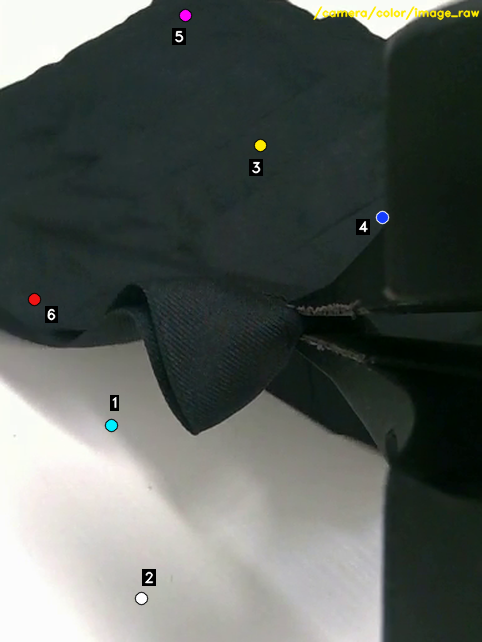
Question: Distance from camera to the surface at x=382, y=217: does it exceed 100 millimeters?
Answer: yep

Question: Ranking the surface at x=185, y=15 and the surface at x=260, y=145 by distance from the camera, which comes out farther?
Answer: the surface at x=185, y=15

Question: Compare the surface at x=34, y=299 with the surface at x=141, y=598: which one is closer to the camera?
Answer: the surface at x=141, y=598

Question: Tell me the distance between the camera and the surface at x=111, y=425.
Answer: 235 millimeters

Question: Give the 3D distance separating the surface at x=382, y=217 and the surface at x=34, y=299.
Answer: 205 millimeters

